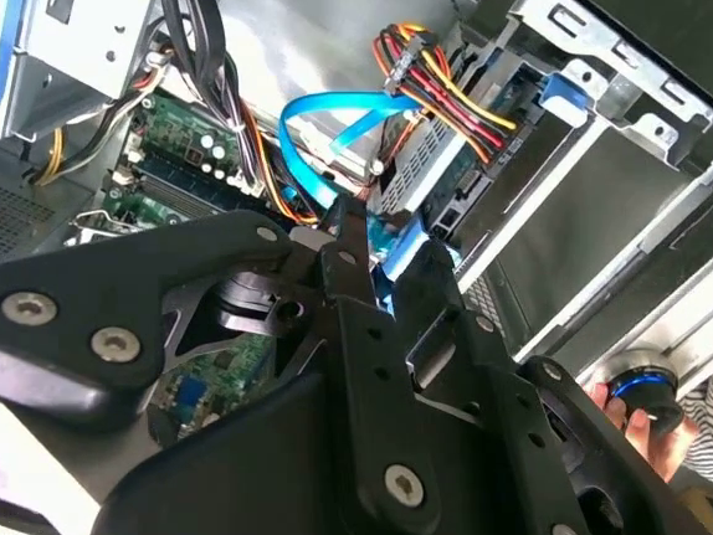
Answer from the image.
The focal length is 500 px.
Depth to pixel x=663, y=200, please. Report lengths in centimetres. Roughly 19.4 centimeters
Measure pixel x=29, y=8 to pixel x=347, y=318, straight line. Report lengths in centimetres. Roughly 15.1 centimeters
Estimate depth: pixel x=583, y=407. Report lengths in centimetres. Roughly 10.8 centimeters
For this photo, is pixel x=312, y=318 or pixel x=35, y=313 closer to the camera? Pixel x=35, y=313
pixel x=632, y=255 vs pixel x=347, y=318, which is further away Pixel x=632, y=255
